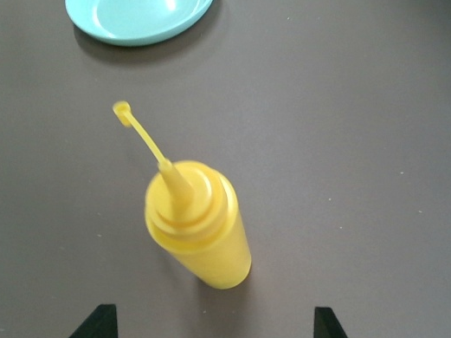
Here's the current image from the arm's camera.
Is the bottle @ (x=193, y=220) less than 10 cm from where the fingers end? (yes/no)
Yes.
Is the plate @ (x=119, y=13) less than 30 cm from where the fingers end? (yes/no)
No.
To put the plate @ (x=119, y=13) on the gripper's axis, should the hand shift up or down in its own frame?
Up.
